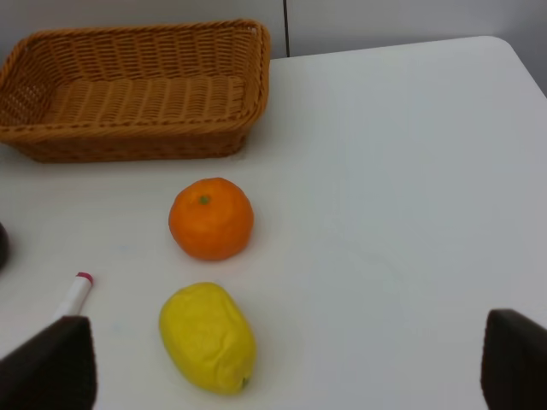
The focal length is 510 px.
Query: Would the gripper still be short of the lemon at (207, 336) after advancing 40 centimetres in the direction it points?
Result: No
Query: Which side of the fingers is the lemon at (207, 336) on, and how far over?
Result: 0.047 metres left
